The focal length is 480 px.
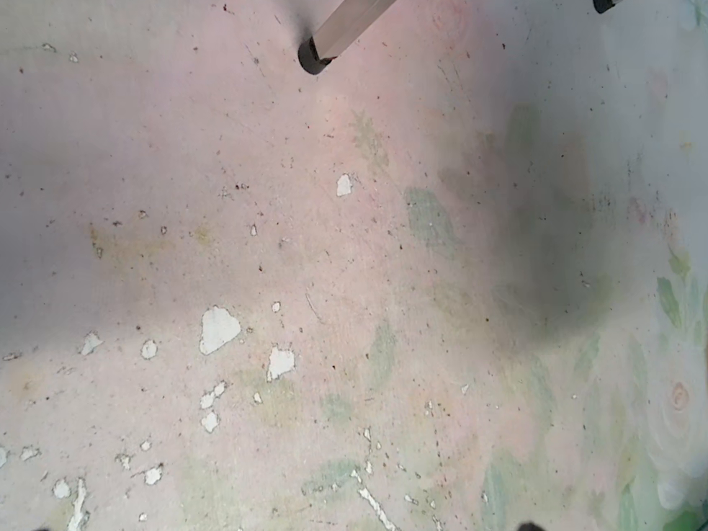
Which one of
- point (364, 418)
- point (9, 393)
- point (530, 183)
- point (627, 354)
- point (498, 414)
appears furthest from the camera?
point (627, 354)

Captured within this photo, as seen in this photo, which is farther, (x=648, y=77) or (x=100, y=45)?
(x=648, y=77)

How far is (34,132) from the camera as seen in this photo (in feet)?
0.553

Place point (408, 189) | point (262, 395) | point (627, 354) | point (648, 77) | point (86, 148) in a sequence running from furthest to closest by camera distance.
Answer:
point (648, 77) → point (627, 354) → point (408, 189) → point (262, 395) → point (86, 148)

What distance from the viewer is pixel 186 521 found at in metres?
0.196

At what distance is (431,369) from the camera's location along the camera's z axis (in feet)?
0.947

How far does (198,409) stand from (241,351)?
30 mm

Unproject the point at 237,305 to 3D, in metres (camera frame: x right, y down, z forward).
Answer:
(-0.055, 0.017, 0.216)

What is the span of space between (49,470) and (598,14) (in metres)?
0.488

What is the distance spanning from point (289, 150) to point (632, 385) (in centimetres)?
34.0

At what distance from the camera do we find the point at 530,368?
34.4 centimetres

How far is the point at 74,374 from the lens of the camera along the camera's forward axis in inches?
6.80

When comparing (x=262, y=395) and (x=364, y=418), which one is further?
(x=364, y=418)

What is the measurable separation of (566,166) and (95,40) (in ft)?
1.087

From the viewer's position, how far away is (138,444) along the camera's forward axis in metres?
0.186

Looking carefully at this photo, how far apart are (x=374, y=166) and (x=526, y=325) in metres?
0.152

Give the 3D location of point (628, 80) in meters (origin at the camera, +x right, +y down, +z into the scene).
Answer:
(0.231, -0.150, 0.456)

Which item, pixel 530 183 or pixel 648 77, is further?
pixel 648 77

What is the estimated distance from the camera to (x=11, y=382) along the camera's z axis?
160mm

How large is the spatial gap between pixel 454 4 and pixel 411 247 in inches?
6.14

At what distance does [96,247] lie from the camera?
7.09 inches

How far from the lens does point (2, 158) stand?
16.1cm

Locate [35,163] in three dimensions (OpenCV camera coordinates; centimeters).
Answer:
(-12.1, -3.6, 16.8)
